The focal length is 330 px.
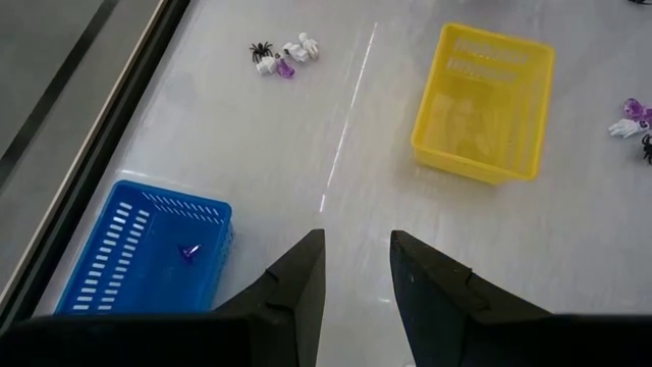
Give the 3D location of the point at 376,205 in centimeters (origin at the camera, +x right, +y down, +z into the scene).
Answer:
(4.9, 1.9, 33.9)

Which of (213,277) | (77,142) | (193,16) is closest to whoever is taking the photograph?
(213,277)

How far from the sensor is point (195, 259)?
32.5 centimetres

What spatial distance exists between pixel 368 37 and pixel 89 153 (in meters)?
0.35

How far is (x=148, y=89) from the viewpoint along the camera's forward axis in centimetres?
39.4

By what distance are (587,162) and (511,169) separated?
0.315 ft

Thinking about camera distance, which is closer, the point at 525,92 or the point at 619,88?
the point at 525,92

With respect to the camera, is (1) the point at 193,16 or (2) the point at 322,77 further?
(1) the point at 193,16

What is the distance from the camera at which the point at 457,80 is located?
0.38m

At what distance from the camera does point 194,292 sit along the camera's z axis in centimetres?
31.5

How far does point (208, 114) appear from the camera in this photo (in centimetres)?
38.0

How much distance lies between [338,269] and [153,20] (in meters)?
0.39

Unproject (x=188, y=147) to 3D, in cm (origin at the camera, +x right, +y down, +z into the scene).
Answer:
(-15.6, -4.4, 36.8)

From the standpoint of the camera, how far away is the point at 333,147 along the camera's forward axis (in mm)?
362

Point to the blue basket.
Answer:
(114, 267)

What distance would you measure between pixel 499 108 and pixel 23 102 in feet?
6.23

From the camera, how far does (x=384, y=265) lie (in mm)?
319

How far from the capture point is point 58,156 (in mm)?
1328
